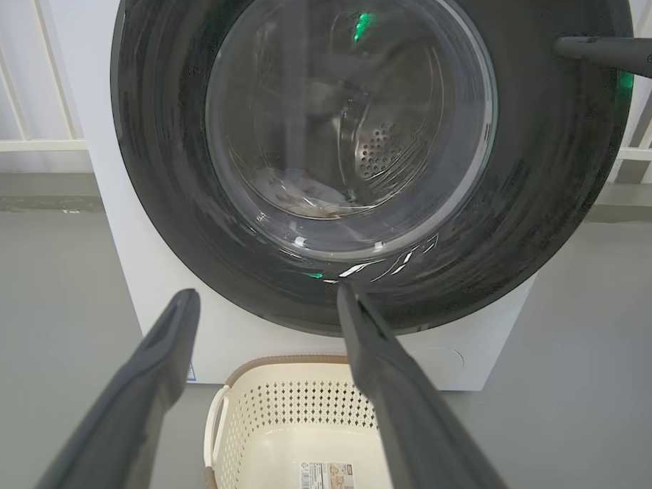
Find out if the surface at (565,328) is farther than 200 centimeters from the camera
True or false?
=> false
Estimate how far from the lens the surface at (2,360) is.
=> The surface at (2,360) sits about 59 centimeters away.
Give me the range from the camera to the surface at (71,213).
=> The camera is 102 centimeters from the surface at (71,213).
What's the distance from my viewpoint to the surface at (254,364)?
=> About 50 centimeters.
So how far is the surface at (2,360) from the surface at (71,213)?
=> It comes to 59 centimeters.
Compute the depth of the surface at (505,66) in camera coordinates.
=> Somewhere near 34 centimeters.
